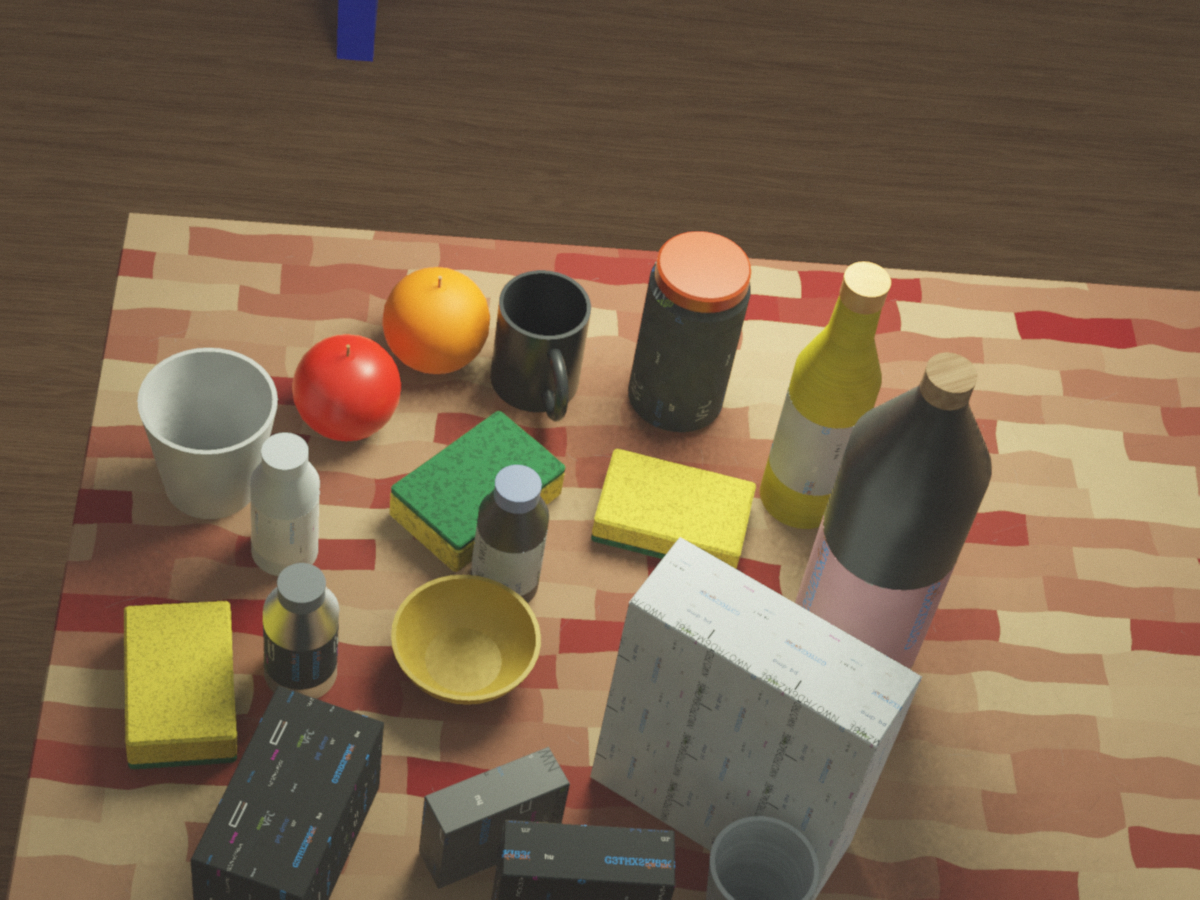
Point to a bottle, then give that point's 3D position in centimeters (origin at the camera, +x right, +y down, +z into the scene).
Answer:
[284, 505], at (-20.6, 3.6, 141.0)

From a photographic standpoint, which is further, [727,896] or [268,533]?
[268,533]

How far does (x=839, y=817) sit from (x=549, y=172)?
148.6cm

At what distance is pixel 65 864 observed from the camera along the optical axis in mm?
1322

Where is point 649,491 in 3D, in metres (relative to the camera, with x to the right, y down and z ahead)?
(0.035, 0.029, 1.519)

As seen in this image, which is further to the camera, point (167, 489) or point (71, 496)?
point (71, 496)

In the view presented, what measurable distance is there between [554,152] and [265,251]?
3.422 ft

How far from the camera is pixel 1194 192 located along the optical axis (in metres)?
2.75

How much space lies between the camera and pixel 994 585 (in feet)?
5.04

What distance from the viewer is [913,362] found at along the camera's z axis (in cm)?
166.0

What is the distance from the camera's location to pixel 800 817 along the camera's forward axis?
50.90 inches

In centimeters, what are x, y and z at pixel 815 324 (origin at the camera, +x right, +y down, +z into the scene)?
(16.7, -9.7, 167.3)

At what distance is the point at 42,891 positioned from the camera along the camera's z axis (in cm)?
130.9

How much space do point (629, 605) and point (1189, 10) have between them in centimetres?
202.4

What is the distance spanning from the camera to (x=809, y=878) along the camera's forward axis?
1.28 m

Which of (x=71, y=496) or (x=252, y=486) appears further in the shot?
(x=71, y=496)

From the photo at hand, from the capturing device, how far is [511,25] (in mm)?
2792

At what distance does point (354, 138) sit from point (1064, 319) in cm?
117.1
